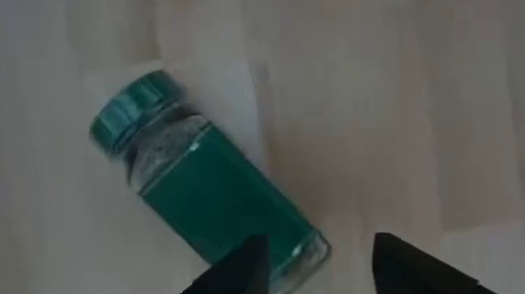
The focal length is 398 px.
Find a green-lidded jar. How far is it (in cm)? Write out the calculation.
Pixel: (205, 187)
Endpoints: (170, 226), (244, 156)
Apparent span = sqrt((244 - 170)^2 + (226 - 156)^2) = 102 px
Actual span ≈ 3.9 cm
Depth = focal length * actual span / apparent span = 398 * 3.9 / 102 = 15.2 cm
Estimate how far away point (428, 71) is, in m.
0.199
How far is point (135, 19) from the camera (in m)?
0.194
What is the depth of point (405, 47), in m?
0.198
